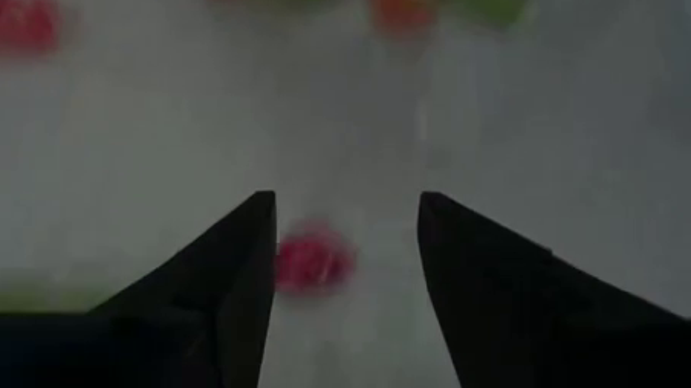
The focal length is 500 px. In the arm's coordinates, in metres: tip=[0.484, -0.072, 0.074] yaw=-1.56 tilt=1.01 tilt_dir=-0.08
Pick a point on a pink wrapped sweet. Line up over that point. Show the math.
Pink wrapped sweet: at (312, 263)
Where the gripper would land: (312, 309)
Error right in the picture: about -0.001 m
Error up in the picture: about 0.014 m
Picture right, in the arm's axes = (cos(yaw), sin(yaw)) = (cos(-1.56), sin(-1.56)) = (0.011, -1.000)
Picture up, in the arm's axes = (-sin(yaw), cos(yaw)) = (1.000, 0.011)
Move = error right * picture right + error up * picture up = -0.001 * (0.011, -1.000) + 0.014 * (1.000, 0.011) = (0.014, 0.001) m
New position = tip + move = (0.484, -0.072) + (0.014, 0.001) = (0.498, -0.071) m
Length of the move = sqrt(0.014^2 + 0.001^2) = 0.014 m
Already lined up (within 0.02 m)? 0.014 < 0.02, so yes
